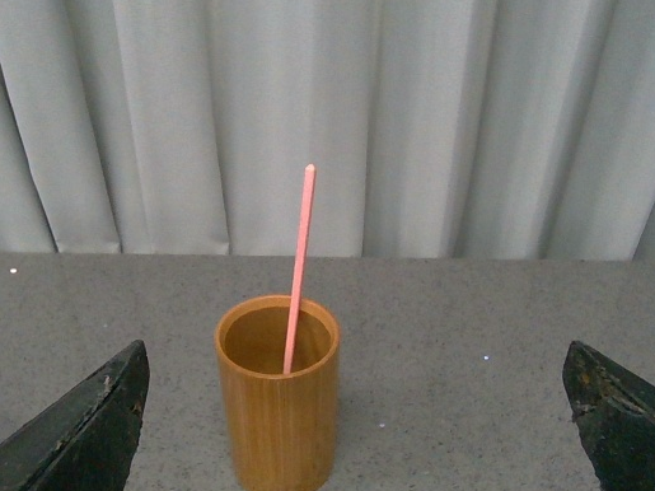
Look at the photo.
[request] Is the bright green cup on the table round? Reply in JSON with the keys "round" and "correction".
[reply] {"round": true, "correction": "The cup is orange-brown, not green."}
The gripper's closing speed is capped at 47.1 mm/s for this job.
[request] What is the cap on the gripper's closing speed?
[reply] The gripper's closing speed is capped at 47.1 mm/s.
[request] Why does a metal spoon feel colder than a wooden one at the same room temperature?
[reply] Metal conducts heat away from your hand faster than wood does.
[request] Which one is farther, camera-wise: pixel x=258, y=48 or pixel x=397, y=148? Reply in plain English.
[reply] The more distant is pixel x=397, y=148.
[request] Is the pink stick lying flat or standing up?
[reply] Standing up, leaning slightly
[request] Can you tell how far pixel x=379, y=34 is from the camera? No need to be exact. Reply in plain English.
[reply] 56 cm.
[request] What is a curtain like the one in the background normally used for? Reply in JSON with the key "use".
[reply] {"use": "covering a window or screening off a space"}
[request] Of the holder at x=277, y=400 and pixel x=654, y=364, which lies nearer to the camera? Reply in plain English.
[reply] Looks like the holder at x=277, y=400.
